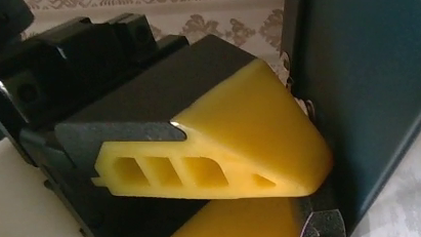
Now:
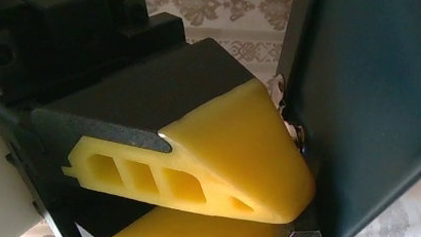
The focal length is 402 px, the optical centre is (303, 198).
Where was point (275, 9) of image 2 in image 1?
[275, 32]
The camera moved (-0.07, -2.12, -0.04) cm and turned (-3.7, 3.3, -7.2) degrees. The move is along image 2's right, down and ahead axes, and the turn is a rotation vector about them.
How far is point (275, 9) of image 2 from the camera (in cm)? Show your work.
In image 1: (275, 32)
Lens distortion: small
With the camera's turn undone = (275, 32) rotated by (3.7, -3.3, 7.2) degrees = (274, -4)
Parallax in y = -4 - 9 = -13 px
Pixels from centre = -4 - 198 = -202 px
Depth = (focal length * move down - pixels from centre * move ahead) / parallax = (402 * (-2.12) - (-202) * (-0.04)) / (-13) = (-852.24 - 8.08) / (-13) = -860.32 / (-13) = 66.2 cm
